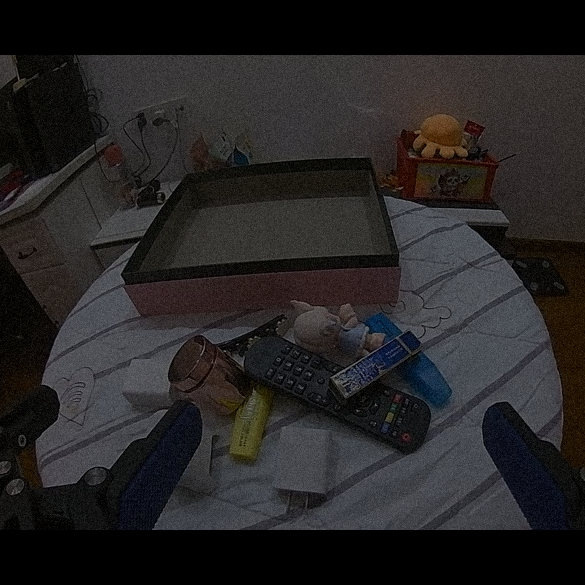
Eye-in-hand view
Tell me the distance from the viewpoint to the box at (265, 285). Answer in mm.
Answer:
About 319 millimeters
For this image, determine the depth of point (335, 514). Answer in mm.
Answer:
About 189 millimeters
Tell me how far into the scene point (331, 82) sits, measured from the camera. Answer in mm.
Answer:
About 1009 millimeters
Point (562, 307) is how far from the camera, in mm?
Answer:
About 1121 millimeters
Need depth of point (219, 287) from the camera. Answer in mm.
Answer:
About 323 millimeters
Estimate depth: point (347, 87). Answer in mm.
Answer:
About 1014 millimeters
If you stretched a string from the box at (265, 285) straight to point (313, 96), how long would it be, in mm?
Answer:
About 1014 millimeters
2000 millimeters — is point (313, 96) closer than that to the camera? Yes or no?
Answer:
Yes
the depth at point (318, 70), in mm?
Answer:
About 984 millimeters
